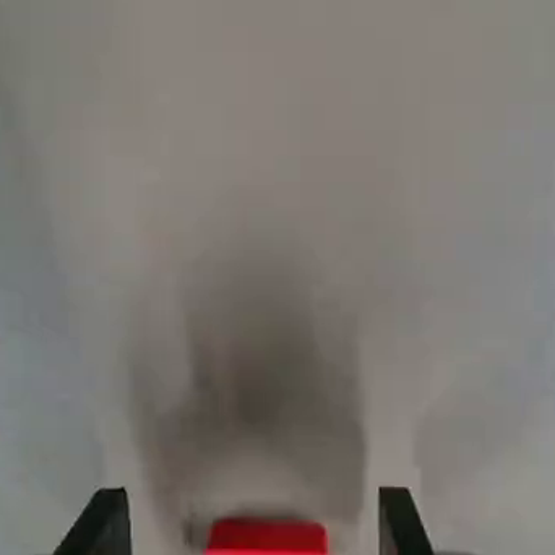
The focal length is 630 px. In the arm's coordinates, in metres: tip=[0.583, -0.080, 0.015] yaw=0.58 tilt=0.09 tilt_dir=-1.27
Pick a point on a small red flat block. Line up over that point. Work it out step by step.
Small red flat block: at (266, 554)
Going straight down, the gripper lands at: (261, 484)
Gap right in the image ≈ 0.002 m
Gap up in the image ≈ -0.013 m
Image right, in the arm's axes = (cos(yaw), sin(yaw)) = (cos(0.58), sin(0.58)) = (0.836, 0.548)
Image up, in the arm's axes = (-sin(yaw), cos(yaw)) = (-0.548, 0.836)
Move = gap right · image right + gap up · image up = 0.002 · (0.836, 0.548) + (-0.013) · (-0.548, 0.836) = (0.009, -0.010) m
Target = tip + move = (0.583, -0.080) + (0.009, -0.010) = (0.592, -0.090) m
Distance to move = √(0.009² + (-0.010)²) = 0.013 m
Lined up already (within 0.02 m)? 0.013 < 0.02, so yes
